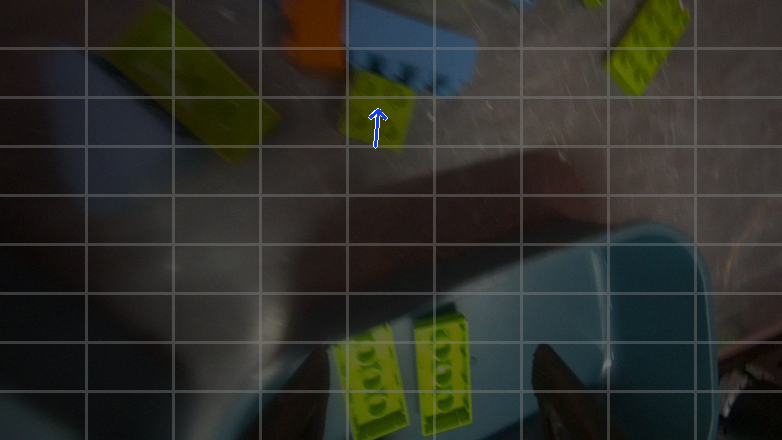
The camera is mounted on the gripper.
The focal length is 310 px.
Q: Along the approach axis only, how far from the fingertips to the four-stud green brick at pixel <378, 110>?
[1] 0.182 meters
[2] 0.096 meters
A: 2
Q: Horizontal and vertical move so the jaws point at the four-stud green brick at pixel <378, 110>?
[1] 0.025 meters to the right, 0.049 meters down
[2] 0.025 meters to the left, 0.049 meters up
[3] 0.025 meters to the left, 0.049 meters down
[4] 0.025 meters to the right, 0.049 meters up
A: 2
